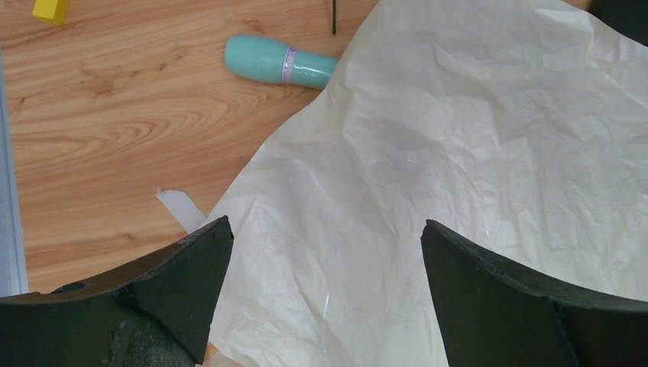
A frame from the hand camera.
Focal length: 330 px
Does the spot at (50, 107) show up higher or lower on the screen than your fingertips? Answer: higher
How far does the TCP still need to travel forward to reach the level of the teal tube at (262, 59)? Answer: 22.4 cm
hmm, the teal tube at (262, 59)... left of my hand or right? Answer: left
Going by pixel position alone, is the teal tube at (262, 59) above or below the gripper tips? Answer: above
